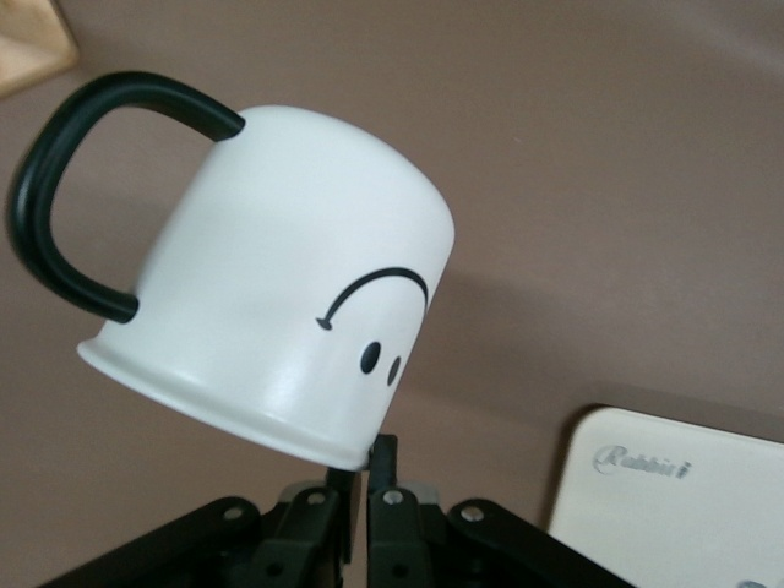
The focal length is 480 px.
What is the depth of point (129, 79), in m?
0.100
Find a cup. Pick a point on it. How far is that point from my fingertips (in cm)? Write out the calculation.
Where the fingertips would meet: pixel (366, 478), depth ≈ 16.4 cm
Cup: pixel (267, 324), depth ≈ 10.8 cm
Ahead = object depth − fingertip depth = 10.8 − 16.4 = -5.6 cm
Right of the fingertips ≈ -1.9 cm
Down from the fingertips ≈ -5.7 cm
Straight-line distance = √(ahead² + right² + down²) = √((-5.6)² + (-1.9)² + (-5.7)²) = 8.2 cm
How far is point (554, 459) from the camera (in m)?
0.423
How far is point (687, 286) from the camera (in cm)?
41.7
